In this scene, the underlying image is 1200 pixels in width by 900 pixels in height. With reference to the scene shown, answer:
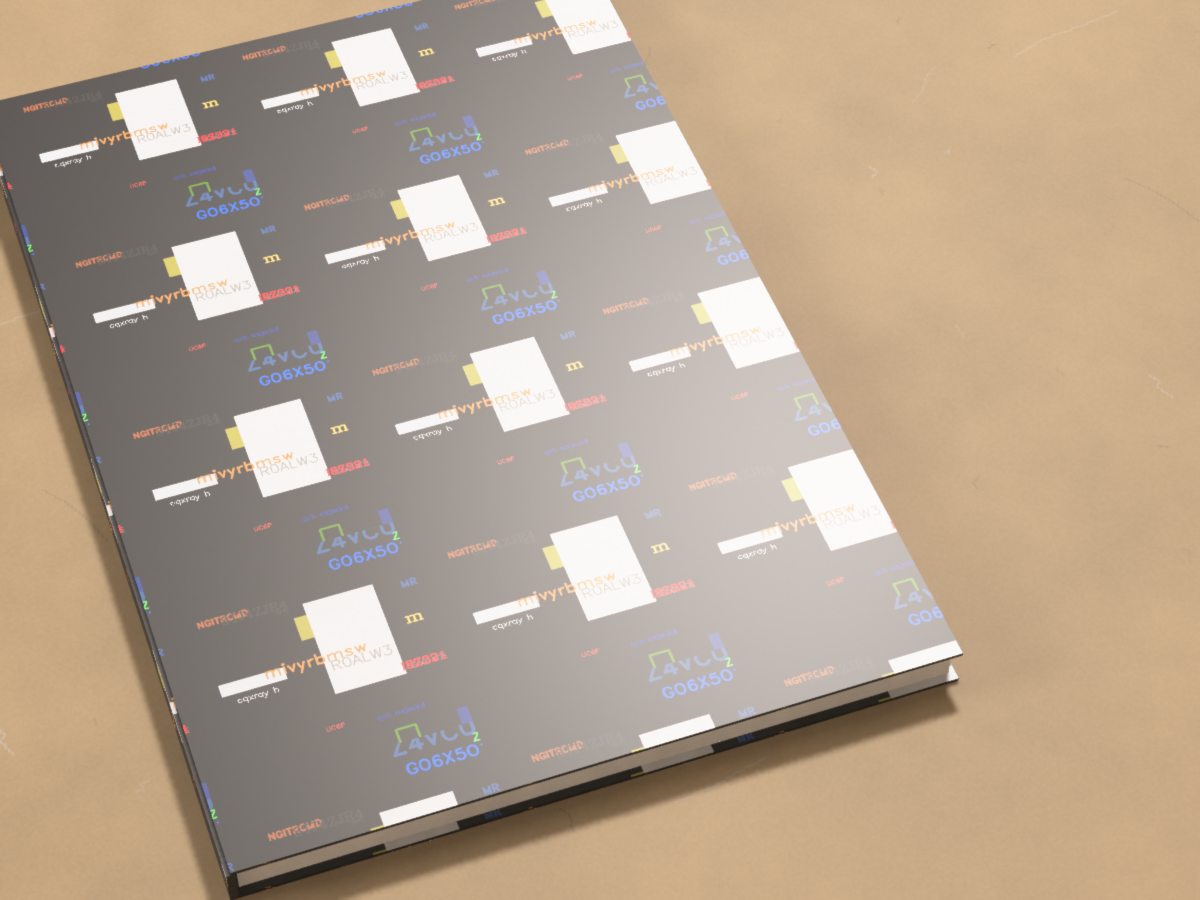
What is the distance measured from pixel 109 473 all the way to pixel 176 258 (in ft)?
0.22

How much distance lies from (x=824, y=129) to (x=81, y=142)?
0.19 metres

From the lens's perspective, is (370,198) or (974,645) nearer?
(974,645)

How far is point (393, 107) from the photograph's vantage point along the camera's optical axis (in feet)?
2.39

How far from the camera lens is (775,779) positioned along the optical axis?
0.61 meters

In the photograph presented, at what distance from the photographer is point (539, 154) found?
71.8 centimetres

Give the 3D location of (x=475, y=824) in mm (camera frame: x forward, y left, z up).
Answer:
(605, 26, -78)

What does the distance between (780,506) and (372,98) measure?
16.3 centimetres

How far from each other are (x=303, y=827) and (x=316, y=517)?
8.1cm

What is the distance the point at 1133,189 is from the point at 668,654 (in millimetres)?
191

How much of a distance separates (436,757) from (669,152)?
7.30 inches

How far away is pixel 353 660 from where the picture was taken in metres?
0.62

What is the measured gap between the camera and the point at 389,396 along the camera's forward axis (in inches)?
26.28

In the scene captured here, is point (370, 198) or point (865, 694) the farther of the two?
point (370, 198)

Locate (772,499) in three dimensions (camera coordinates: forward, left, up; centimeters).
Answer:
(64.8, -3.8, -1.1)

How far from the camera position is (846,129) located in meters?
0.74

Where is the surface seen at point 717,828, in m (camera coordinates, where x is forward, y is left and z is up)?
(0.605, -0.024, -0.079)

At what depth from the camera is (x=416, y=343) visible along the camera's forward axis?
26.69 inches

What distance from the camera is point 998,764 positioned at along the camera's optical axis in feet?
2.02

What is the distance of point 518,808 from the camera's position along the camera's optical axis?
1.992 feet
